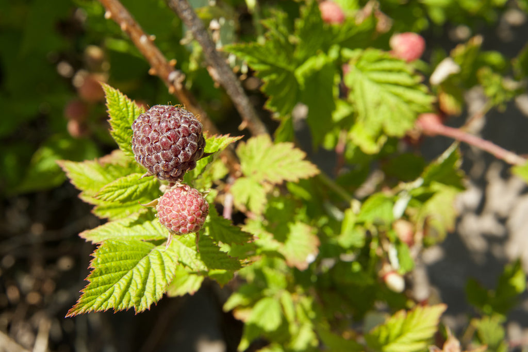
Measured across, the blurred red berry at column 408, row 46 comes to 1.1 centimeters.
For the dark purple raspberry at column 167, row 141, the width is 1.3 centimeters.
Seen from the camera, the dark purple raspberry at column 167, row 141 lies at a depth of 9.4 centimeters.
